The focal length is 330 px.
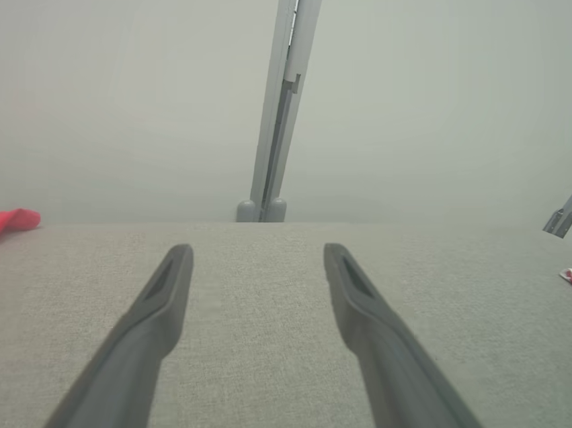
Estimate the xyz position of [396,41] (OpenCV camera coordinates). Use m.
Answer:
(0.208, -0.323, 0.629)

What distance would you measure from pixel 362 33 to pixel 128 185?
0.514m

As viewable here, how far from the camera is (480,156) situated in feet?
2.746

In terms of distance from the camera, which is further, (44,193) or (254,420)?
(44,193)

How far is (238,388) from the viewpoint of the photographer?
0.209 meters

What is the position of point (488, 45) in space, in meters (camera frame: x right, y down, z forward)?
(0.411, -0.343, 0.684)

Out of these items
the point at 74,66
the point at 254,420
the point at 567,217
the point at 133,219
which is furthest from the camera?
the point at 567,217

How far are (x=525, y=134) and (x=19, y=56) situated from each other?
105.3 cm

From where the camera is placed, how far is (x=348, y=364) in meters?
0.241

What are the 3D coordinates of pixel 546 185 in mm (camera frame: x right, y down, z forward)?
(724, -80, 958)

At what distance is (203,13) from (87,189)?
14.50 inches

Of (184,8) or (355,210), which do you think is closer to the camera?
(184,8)

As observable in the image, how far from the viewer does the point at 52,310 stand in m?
0.229

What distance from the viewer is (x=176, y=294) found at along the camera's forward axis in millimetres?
83

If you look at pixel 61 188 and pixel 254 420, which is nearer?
pixel 254 420

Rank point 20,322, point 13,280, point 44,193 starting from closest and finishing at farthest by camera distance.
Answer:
point 20,322 → point 13,280 → point 44,193

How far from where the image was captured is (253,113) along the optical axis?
24.19 inches

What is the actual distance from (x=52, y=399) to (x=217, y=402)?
0.309 feet

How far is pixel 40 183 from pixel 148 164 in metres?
0.188

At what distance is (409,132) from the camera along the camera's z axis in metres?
0.744

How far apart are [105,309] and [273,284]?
13.7cm

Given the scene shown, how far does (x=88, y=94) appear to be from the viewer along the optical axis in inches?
19.93

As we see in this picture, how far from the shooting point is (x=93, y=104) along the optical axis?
0.517 m
